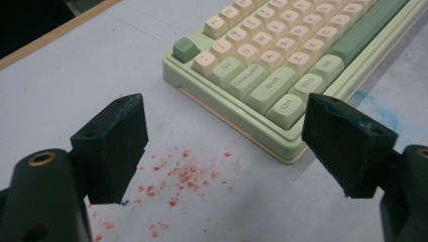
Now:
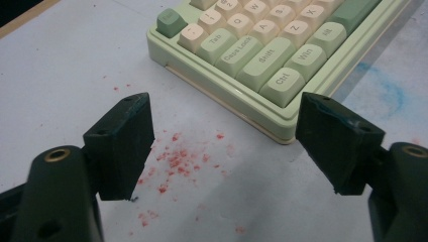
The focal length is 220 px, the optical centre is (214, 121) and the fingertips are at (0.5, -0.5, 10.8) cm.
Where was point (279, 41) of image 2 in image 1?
[283, 70]
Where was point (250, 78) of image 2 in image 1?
[257, 102]
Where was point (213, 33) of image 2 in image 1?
[224, 61]
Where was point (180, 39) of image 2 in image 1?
[193, 65]
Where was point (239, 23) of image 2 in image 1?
[248, 53]
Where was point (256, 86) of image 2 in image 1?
[262, 110]
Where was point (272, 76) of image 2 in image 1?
[276, 101]
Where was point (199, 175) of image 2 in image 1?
[207, 191]
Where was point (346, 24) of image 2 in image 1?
[344, 57]
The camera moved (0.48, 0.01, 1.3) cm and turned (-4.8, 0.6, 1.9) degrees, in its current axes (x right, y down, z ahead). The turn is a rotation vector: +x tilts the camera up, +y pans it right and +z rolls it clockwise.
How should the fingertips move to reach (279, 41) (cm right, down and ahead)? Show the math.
Match in image 1: (283, 70)
Lens distortion: small
With the camera's turn undone = (283, 70) rotated by (4.8, -0.6, -1.9) degrees = (280, 48)
Shift in y = 48 - 41 = 7 px, too small to triangulate
Depth ~ 14.1 cm
Right of the camera = (x - centre x) * depth / focal length = (279 - 214) * 14.1 / 220 = 4.2 cm
Down from the camera = (y - centre y) * depth / focal length = (41 - 121) * 14.1 / 220 = -5.1 cm
Offset = (right, down, depth) - fingertips = (4.2, -5.1, 14.1) - (0.5, -0.5, 10.8) = (3.7, -4.6, 3.3) cm
Between the fingers? no
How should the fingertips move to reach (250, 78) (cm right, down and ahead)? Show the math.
Match in image 1: (257, 102)
Lens distortion: small
With the camera's turn undone = (257, 102) rotated by (4.8, -0.6, -1.9) degrees = (254, 82)
Shift in x = 254 - 250 = 4 px, too small to triangulate
Depth ~ 13.2 cm
Right of the camera = (x - centre x) * depth / focal length = (250 - 214) * 13.2 / 220 = 2.2 cm
Down from the camera = (y - centre y) * depth / focal length = (78 - 121) * 13.2 / 220 = -2.6 cm
Offset = (right, down, depth) - fingertips = (2.2, -2.6, 13.2) - (0.5, -0.5, 10.8) = (1.7, -2.1, 2.4) cm
Between the fingers? no
